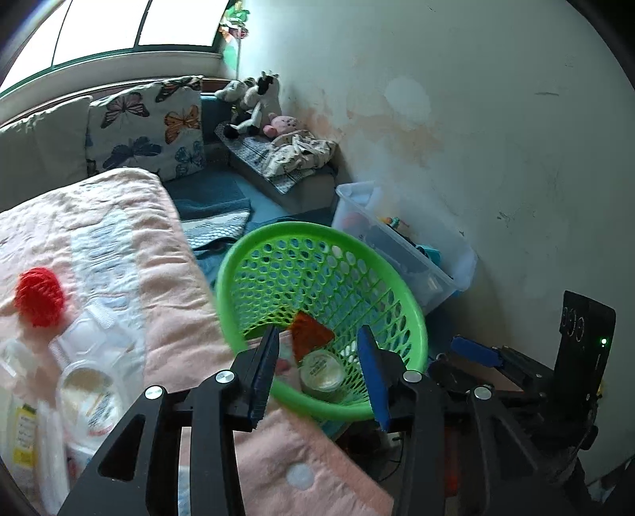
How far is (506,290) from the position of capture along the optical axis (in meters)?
0.666

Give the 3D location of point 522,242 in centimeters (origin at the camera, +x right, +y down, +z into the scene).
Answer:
(67.2, -9.1, 58.6)

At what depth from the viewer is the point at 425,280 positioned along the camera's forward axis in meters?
0.576

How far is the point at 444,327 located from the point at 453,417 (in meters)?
0.881

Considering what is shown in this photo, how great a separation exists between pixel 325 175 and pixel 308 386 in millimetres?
817

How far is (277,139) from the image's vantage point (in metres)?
0.919

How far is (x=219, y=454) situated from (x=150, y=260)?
0.255 metres

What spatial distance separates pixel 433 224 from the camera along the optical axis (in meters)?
0.791

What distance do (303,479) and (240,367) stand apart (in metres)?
0.136

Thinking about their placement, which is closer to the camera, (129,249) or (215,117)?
(129,249)

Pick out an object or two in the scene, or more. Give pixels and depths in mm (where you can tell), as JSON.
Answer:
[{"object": "green mesh basket", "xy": [254, 254]}, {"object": "pink blanket", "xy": [131, 254], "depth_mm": 229}, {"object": "clear storage bin", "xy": [401, 246]}, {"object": "round lidded cup", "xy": [322, 371], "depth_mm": 361}, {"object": "clear cup", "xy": [89, 391]}, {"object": "red spiky ball", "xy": [40, 296]}]

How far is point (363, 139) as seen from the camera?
33.82 inches

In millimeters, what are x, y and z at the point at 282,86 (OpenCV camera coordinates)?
(-177, -950, 993)

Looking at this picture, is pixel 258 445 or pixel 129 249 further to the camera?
pixel 129 249

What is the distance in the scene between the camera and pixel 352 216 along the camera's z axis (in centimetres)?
65.6

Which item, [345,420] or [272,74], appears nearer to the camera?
[345,420]

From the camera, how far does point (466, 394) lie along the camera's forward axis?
0.068 m

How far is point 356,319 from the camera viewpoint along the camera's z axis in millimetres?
415
